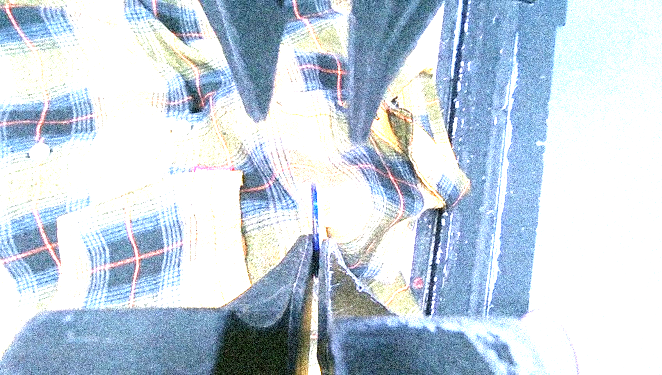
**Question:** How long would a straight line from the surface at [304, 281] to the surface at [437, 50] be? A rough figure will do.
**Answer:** approx. 34 cm

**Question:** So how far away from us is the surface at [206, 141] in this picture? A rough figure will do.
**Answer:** approx. 25 cm

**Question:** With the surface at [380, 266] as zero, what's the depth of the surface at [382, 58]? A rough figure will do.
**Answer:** approx. -15 cm

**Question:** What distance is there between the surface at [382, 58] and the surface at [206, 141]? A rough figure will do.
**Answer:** approx. 17 cm

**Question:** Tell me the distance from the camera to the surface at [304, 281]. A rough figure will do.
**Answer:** approx. 10 cm

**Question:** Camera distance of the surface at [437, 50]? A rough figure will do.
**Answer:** approx. 36 cm

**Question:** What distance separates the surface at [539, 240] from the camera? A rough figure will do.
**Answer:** approx. 36 cm

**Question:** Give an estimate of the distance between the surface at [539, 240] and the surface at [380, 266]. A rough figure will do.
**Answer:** approx. 21 cm

